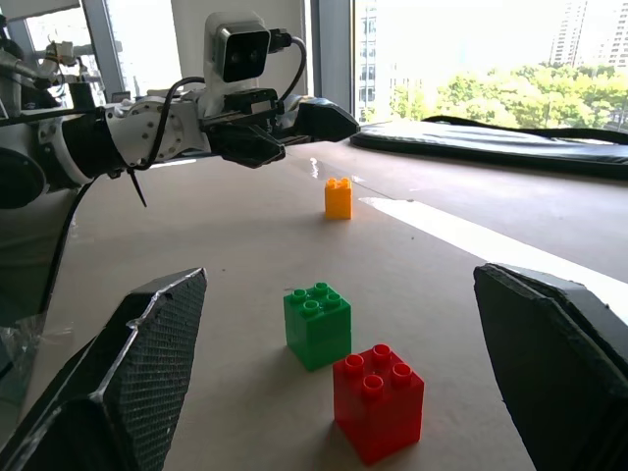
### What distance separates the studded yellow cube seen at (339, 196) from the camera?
44.3 centimeters

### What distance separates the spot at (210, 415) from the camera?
20.8 centimeters

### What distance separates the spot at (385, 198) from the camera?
51.0 centimeters

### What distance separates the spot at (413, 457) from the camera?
17.8 centimeters

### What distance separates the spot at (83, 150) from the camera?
36.0 centimeters

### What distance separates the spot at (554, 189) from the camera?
51.1 centimeters

